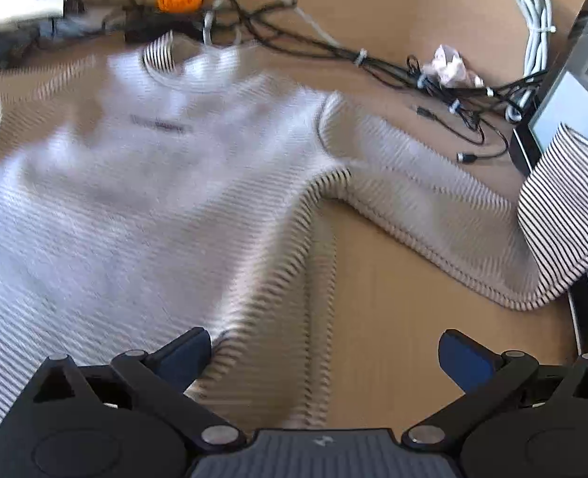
If you measured straight from the spot at pixel <115, 133> to the spot at pixel <562, 325> with a ruler, what would you get (cm)?
38.0

I'd like the distance from the camera to the spot at pixel <115, 133>. I need it in cm.
24.5

How far apart are the spot at pixel <209, 282> and the spot at pixel <284, 364> in real space, point to point (cm)?
6.0

Tell me the distance between the camera and the spot at pixel <209, 282>. I need it in cm.
18.6

Estimate the camera's range to the spot at pixel <284, 364>. I need it in cm.
15.8

camera to the spot at pixel <516, 338> distance pls
I need it in cm.
20.0

More than 9.4 centimetres between the camera and the spot at pixel <573, 153>? True or false?
true

Given 50 centimetres, is the spot at pixel <562, 325> nearer the camera than that? True or false?
true

